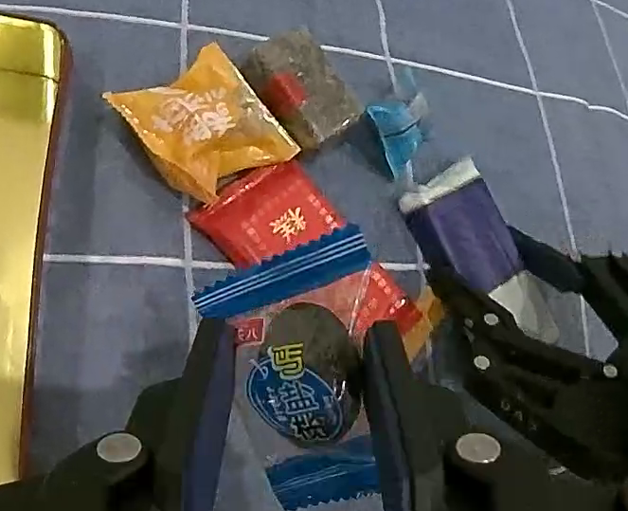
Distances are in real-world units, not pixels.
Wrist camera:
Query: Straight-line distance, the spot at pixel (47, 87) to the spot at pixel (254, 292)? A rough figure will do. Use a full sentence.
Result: The estimated distance from the spot at pixel (254, 292) to the spot at pixel (47, 87) is 18 cm.
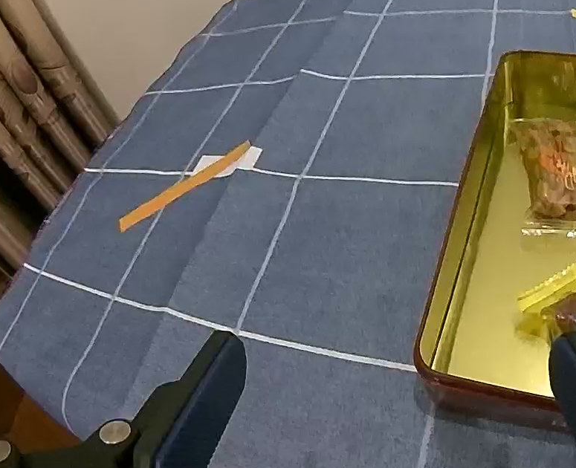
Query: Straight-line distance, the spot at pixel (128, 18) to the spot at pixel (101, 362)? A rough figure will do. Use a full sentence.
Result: The estimated distance from the spot at pixel (101, 362) to the spot at pixel (128, 18) is 71 cm.
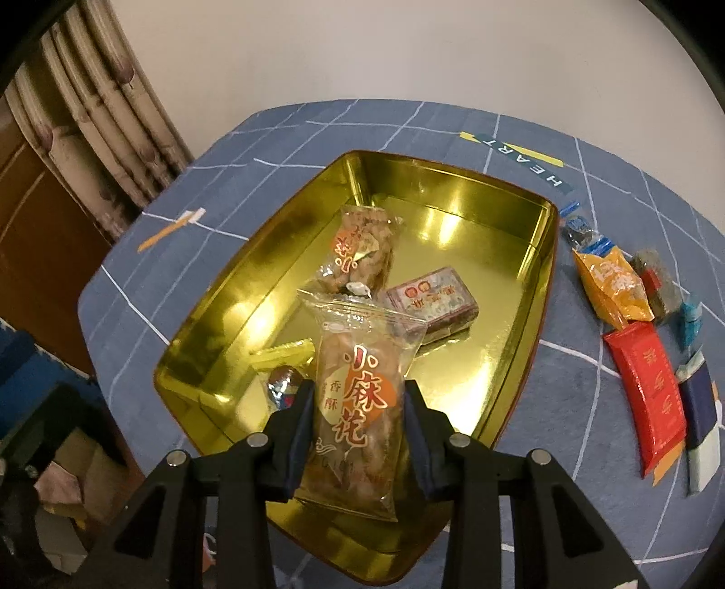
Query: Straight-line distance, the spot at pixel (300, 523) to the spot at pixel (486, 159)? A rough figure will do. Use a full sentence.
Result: The estimated distance from the spot at pixel (486, 159) to the spot at pixel (300, 523) is 35 cm.
